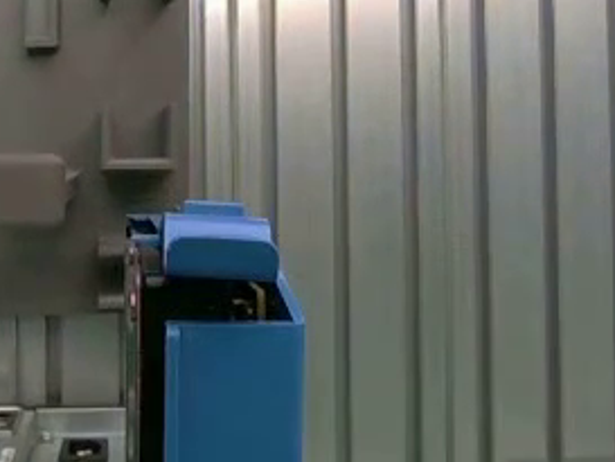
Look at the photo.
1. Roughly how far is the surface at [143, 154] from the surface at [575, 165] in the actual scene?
0.245 metres
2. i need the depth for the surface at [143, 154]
0.471 metres
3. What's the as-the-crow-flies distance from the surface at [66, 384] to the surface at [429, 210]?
0.222 metres
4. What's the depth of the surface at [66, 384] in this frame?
0.479 metres
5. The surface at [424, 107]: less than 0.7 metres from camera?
Yes
